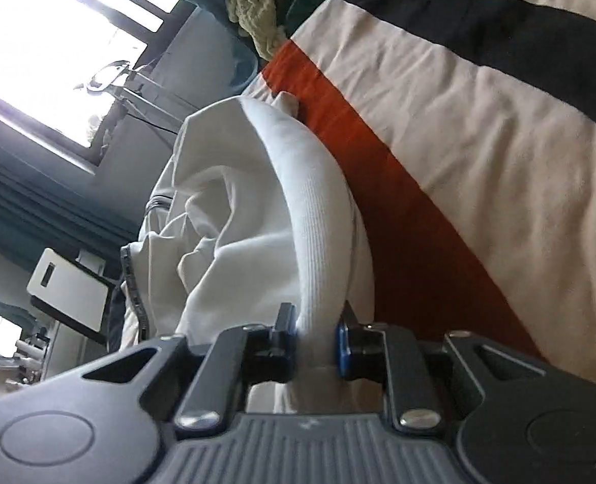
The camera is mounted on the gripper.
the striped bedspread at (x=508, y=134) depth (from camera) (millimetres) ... 219
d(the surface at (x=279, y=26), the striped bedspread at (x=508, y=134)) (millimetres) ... 1212
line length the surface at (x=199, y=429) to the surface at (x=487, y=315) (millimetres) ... 178
